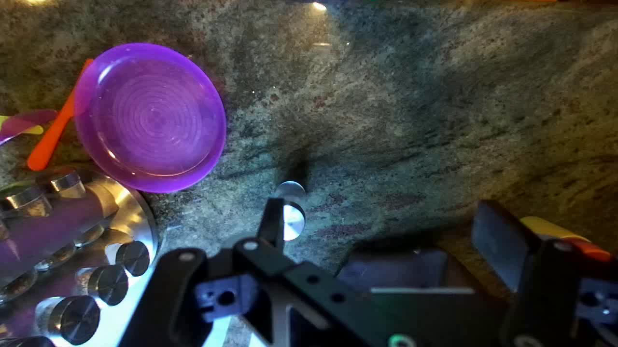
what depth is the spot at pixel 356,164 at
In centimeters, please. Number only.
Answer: 47.9
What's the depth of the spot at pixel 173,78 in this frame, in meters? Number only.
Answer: 0.438
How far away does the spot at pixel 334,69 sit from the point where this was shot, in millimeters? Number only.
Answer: 440
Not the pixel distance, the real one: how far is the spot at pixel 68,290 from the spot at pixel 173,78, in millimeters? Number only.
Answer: 260
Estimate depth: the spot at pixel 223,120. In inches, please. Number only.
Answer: 17.7
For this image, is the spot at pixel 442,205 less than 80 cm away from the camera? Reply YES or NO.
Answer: YES
